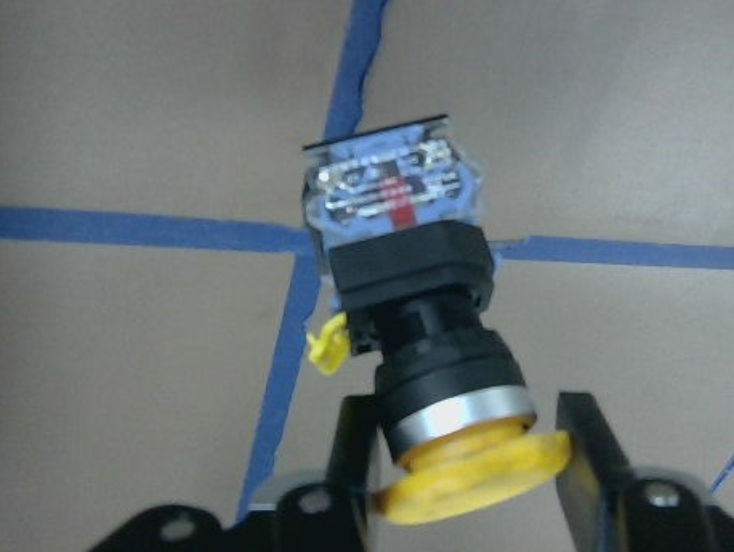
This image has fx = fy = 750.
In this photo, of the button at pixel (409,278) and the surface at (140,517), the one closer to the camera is the surface at (140,517).
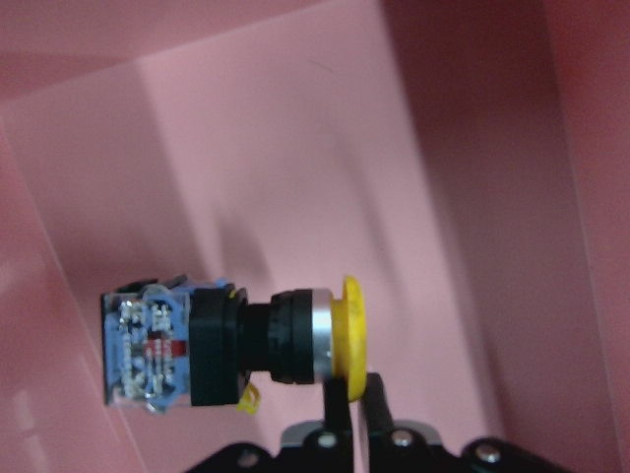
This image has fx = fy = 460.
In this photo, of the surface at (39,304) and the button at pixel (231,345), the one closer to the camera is the button at pixel (231,345).
